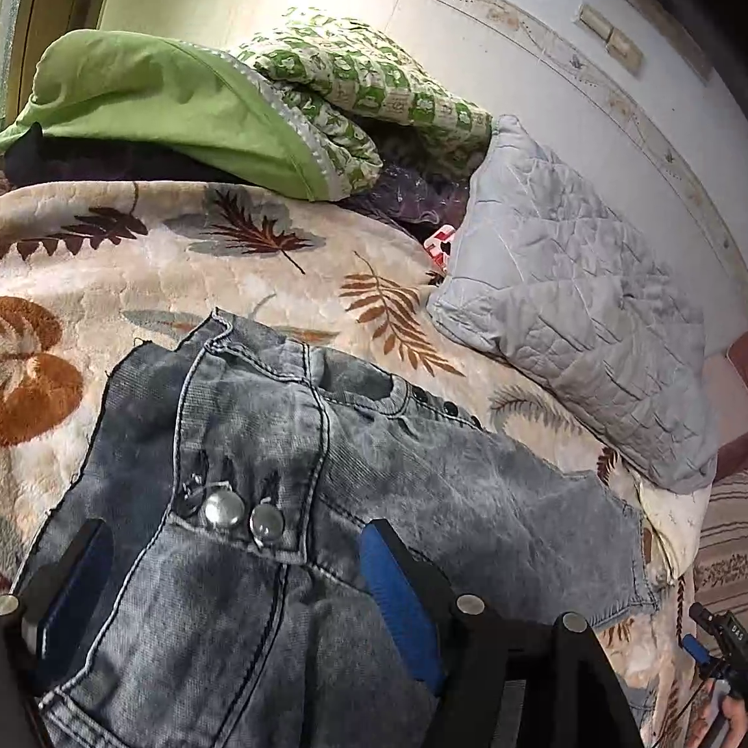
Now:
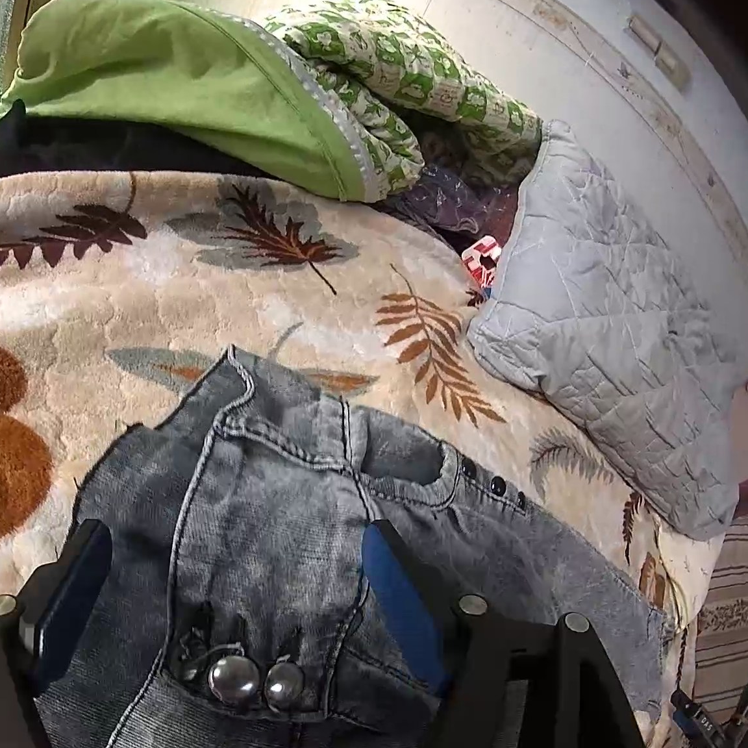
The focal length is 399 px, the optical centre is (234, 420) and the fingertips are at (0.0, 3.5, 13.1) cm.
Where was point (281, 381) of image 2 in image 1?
[254, 332]
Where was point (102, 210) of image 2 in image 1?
[112, 212]
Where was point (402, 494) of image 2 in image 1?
[352, 401]
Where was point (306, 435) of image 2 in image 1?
[274, 364]
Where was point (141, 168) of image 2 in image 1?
[142, 178]
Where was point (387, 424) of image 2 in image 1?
[341, 359]
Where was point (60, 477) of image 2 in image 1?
[90, 391]
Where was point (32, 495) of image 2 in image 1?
[68, 404]
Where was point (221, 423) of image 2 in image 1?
[209, 344]
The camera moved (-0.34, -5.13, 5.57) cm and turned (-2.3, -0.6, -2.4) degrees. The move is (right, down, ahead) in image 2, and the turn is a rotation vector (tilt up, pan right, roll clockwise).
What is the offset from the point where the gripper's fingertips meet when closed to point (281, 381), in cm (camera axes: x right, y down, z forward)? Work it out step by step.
In image 1: (254, 332)
Lens distortion: small
Corrected for the turn = (254, 332) rotated by (2.3, 0.6, 2.4) degrees = (262, 316)
Disparity in y = 316 - 381 = -65 px
Pixels from centre = 316 - 420 = -104 px
Depth = (focal length * move down - pixels from centre * move ahead) / disparity = (399 * (-5.13) - (-104) * 5.57) / (-65) = (-2046.87 - (-579.28)) / (-65) = -1467.59 / (-65) = 22.6 cm
Right of the camera = (x - centre x) * depth / focal length = (281 - 234) * 22.6 / 399 = 2.7 cm
Down from the camera = (y - centre y) * depth / focal length = (381 - 420) * 22.6 / 399 = -2.2 cm
Offset = (right, down, depth) - fingertips = (2.7, -2.2, 22.6) - (0.0, 3.5, 13.1) = (2.7, -5.7, 9.5) cm
Between the fingers? no
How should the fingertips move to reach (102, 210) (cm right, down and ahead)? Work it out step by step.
In image 1: (112, 212)
Lens distortion: too large to triangulate
Depth: about 24.6 cm
Right of the camera: about -9.4 cm
Down from the camera: about -15.0 cm
Offset = (right, down, depth) - fingertips = (-9.4, -15.0, 24.6) - (0.0, 3.5, 13.1) = (-9.4, -18.5, 11.5) cm
Between the fingers? no
